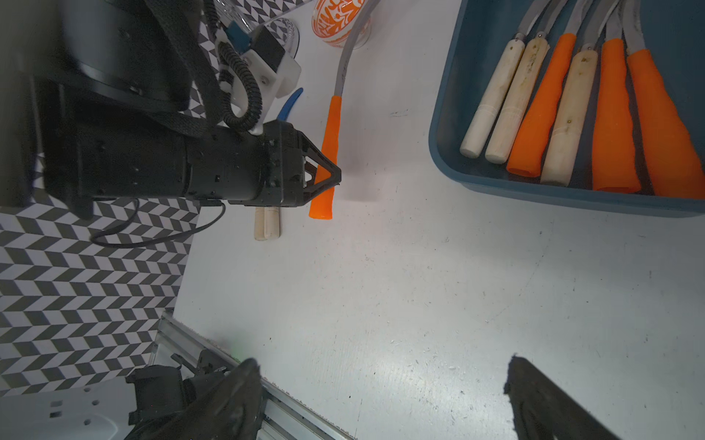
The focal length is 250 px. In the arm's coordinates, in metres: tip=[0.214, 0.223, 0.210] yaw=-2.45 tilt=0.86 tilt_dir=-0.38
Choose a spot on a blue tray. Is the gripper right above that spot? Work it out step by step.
Blue tray: pixel (488, 20)
Spot straight below the gripper: (459, 323)
Gap right in the image ≈ 0.067 m
Gap up in the image ≈ 0.329 m
Image right, in the arm's axes = (cos(yaw), sin(yaw)) = (cos(-2.45), sin(-2.45)) = (-0.770, -0.638)
Image up, in the arm's axes = (-sin(yaw), cos(yaw)) = (0.638, -0.770)
Move = gap right × image right + gap up × image up = 0.067 × (-0.770, -0.638) + 0.329 × (0.638, -0.770) = (0.158, -0.296) m
New position = tip + move = (0.214, 0.223) + (0.158, -0.296) = (0.372, -0.073) m
Length of the move = √(0.158² + (-0.296)²) = 0.336 m
Lined up (within 0.02 m)? 0.336 ≥ 0.02, so no
